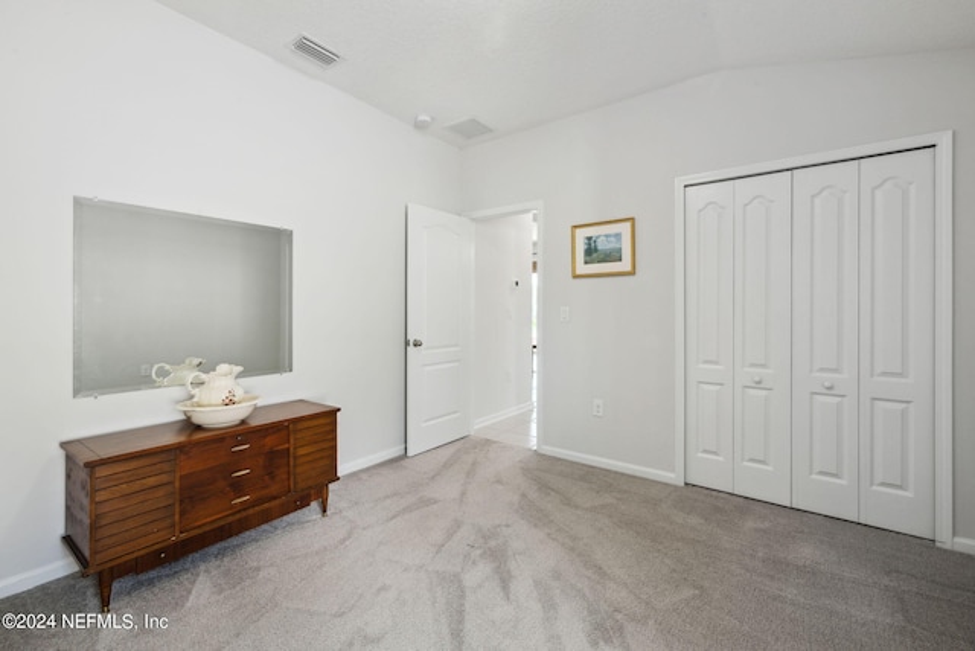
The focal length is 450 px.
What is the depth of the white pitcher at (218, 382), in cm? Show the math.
Endpoints: (187, 388), (242, 388)
True size: about 28.2 cm
Size in the image = 242 - 187 = 55 px
Distance = focal length * true size / size in the image = 450 * 28.2 / 55 = 230.7 cm
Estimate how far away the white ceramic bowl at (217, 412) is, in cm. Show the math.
Endpoints: (178, 408), (257, 402)
True size: about 39.3 cm
Size in the image = sqrt((257 - 178)^2 + (408 - 402)^2) = 79 px
Distance = focal length * true size / size in the image = 450 * 39.3 / 79 = 223.9 cm
